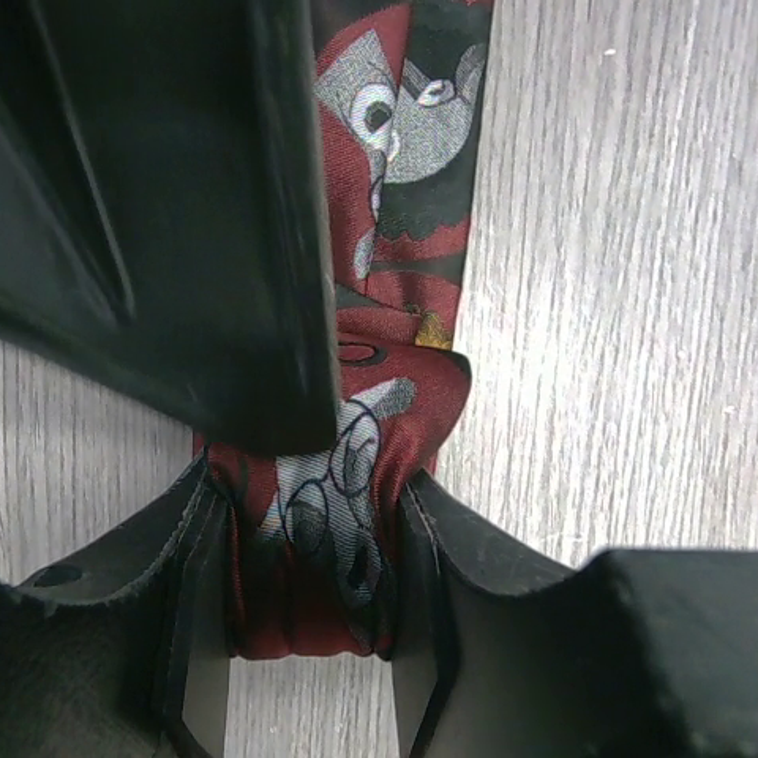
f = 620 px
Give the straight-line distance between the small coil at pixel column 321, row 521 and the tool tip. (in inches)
Around 1.4 inches to the small coil at pixel column 321, row 521.
